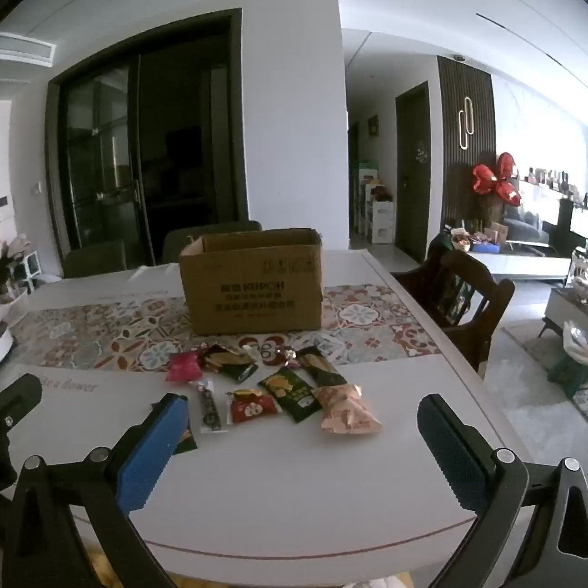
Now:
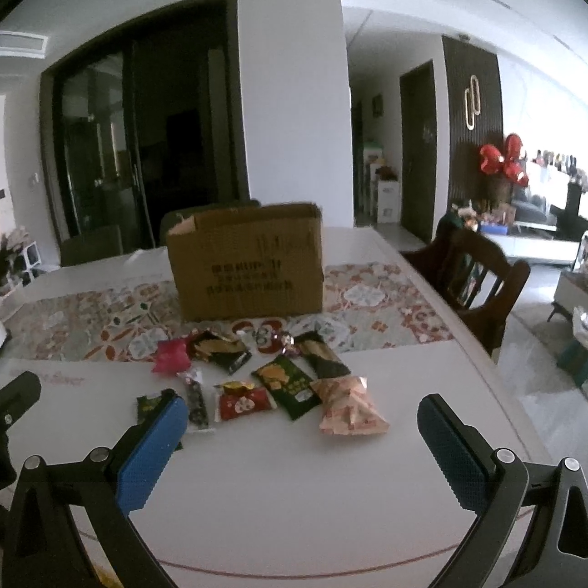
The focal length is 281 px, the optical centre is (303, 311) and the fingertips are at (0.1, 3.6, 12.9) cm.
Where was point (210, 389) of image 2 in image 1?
[222, 396]
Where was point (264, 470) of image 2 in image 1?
[272, 465]
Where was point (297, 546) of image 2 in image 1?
[302, 532]
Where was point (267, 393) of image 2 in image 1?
[273, 400]
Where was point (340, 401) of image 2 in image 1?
[338, 404]
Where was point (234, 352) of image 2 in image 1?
[242, 364]
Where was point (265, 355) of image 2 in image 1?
[270, 367]
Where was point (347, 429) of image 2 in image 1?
[345, 428]
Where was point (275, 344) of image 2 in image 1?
[278, 357]
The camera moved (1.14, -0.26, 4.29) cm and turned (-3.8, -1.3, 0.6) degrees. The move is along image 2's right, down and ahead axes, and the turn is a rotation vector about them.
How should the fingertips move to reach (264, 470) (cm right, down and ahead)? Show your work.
Match in image 1: (272, 465)
Lens distortion: noticeable, but triangulation still works here
With the camera's turn undone = (272, 465) rotated by (3.8, 1.3, -0.6) degrees = (281, 442)
Shift in y = 442 - 470 = -28 px
Pixels from centre = 442 - 311 = 131 px
Depth = (focal length * move down - pixels from centre * move ahead) / shift = (281 * (-0.26) - 131 * 4.29) / (-28) = (-73.06 - 561.99) / (-28) = -635.05 / (-28) = 22.7 cm
Right of the camera ≈ -3.5 cm
Down from the camera ≈ 14.6 cm
Offset = (right, down, depth) - fingertips = (-3.5, 14.6, 22.7) - (0.1, 3.6, 12.9) = (-3.6, 11.0, 9.8) cm
Between the fingers? no
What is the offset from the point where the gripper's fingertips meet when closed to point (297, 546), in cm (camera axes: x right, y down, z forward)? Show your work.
Match in image 1: (302, 532)
Lens distortion: too large to triangulate
Depth by eye ≈ 16.1 cm
Right of the camera ≈ -0.4 cm
Down from the camera ≈ 18.3 cm
Offset = (right, down, depth) - fingertips = (-0.4, 18.3, 16.1) - (0.1, 3.6, 12.9) = (-0.5, 14.7, 3.2) cm
Between the fingers? no
